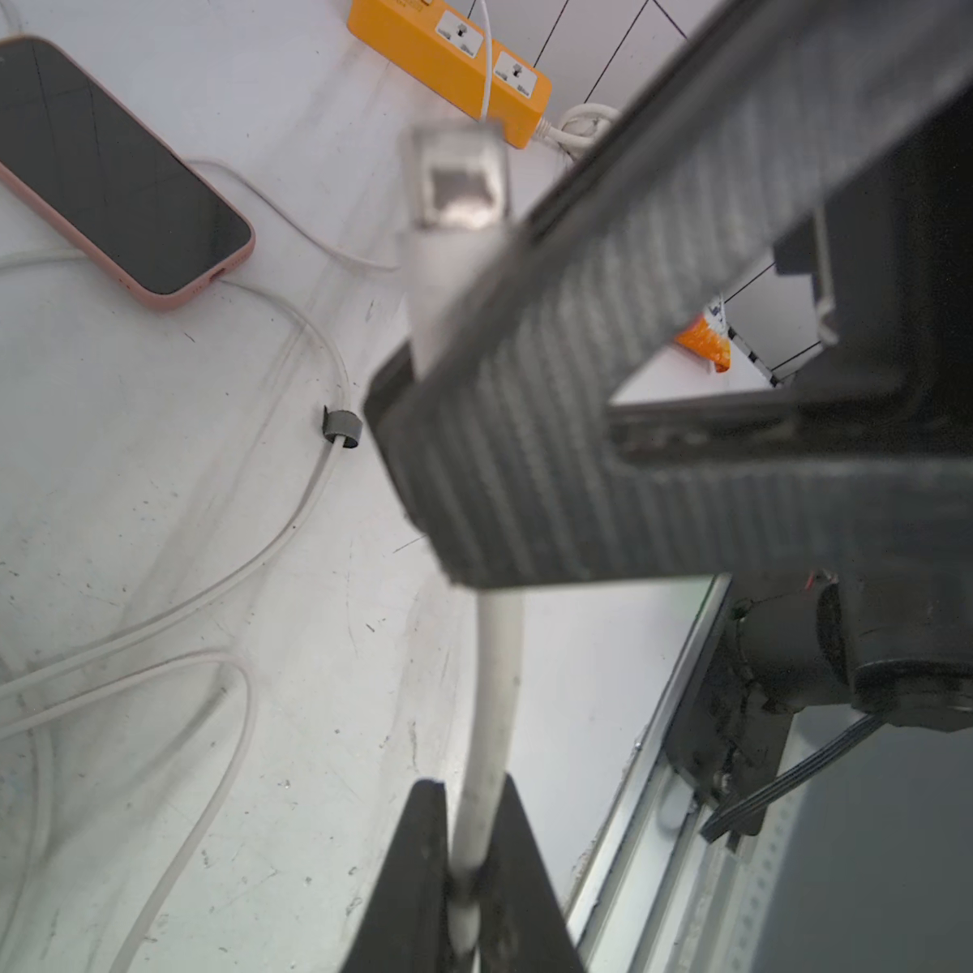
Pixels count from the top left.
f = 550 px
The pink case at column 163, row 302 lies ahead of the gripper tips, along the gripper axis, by 8 inches.
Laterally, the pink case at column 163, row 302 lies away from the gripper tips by 5 inches to the left.
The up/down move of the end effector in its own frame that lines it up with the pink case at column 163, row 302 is 2 inches up.
